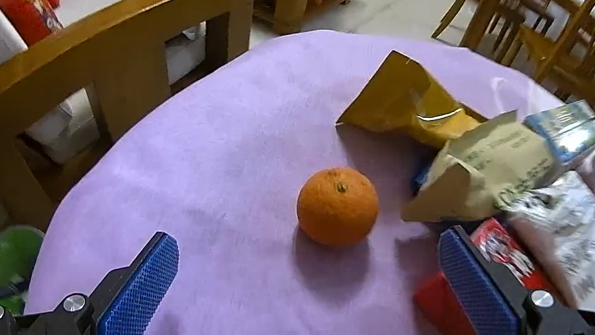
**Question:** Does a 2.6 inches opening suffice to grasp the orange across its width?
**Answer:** yes

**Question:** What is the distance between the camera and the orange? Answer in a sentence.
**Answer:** From the viewpoint of this photo, the orange is 5.2 inches away.

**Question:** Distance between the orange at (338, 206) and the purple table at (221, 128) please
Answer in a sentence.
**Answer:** The distance separating the orange and the purple table is roughly 3.3 inches.

